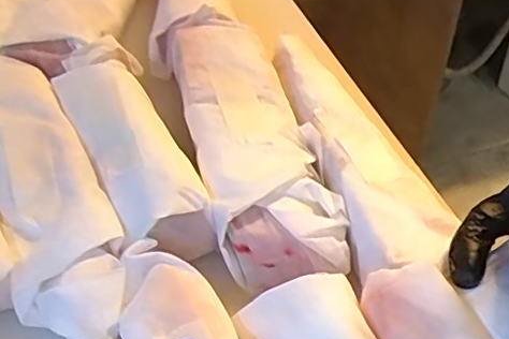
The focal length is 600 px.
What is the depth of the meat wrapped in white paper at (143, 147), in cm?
34.4
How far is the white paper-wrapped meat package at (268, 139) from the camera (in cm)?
35.0
